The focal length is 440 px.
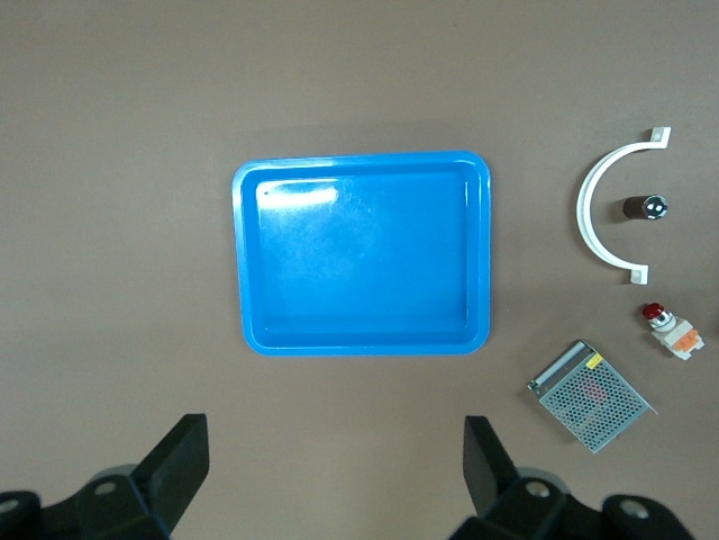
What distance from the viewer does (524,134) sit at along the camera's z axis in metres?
0.56

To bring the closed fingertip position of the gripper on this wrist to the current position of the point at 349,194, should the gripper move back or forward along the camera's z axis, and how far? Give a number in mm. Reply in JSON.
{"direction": "forward", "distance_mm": 425}

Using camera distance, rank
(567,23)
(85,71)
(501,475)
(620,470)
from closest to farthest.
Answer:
(501,475) < (567,23) < (85,71) < (620,470)

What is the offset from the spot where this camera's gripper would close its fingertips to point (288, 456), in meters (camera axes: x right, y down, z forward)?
(-0.103, 0.212, 0.493)

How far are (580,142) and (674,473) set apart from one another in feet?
1.61

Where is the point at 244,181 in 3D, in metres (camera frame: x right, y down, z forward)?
(-0.156, -0.122, 0.571)

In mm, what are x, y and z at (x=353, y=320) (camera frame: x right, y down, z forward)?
(-14, 64, 617)

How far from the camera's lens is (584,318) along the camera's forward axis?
59.6cm

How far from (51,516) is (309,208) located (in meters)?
0.52

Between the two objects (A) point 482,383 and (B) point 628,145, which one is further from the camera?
(A) point 482,383

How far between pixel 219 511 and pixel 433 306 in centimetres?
46.6

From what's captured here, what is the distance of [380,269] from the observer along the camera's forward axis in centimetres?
60.3

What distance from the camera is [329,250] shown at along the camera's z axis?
60.3 centimetres

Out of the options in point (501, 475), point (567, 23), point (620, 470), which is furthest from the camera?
point (620, 470)

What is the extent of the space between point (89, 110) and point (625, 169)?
725mm

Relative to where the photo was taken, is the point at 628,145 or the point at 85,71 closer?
the point at 628,145

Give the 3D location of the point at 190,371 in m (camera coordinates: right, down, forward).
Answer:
(-0.257, 0.144, 0.646)

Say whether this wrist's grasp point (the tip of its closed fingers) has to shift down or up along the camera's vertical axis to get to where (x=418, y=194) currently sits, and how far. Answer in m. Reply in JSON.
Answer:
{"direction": "up", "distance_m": 0.170}

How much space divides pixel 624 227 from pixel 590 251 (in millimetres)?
52

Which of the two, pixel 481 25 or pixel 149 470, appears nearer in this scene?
pixel 149 470

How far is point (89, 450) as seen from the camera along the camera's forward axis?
0.68m

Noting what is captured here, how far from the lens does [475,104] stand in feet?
1.84

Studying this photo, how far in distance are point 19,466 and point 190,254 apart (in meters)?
0.46

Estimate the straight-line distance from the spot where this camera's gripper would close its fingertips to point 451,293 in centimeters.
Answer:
45.9

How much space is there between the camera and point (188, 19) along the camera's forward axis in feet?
1.86

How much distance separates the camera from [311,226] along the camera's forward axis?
1.967ft

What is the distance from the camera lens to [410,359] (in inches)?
24.45
